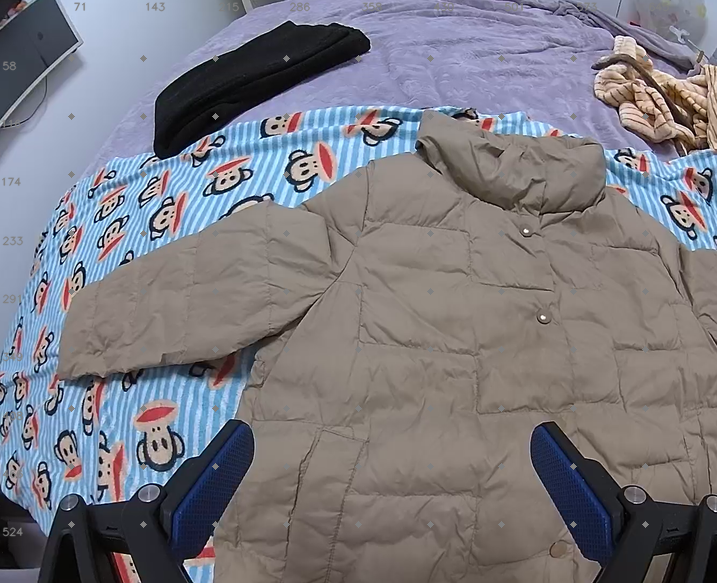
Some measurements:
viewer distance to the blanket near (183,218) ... 411 mm
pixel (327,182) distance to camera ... 407 mm
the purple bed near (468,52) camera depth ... 552 mm
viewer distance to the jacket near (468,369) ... 259 mm
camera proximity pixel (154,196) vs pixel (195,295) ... pixel (195,295)
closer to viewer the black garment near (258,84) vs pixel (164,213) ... pixel (164,213)
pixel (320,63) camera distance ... 550 mm
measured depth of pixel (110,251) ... 423 mm
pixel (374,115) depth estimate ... 442 mm
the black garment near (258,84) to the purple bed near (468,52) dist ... 434 mm
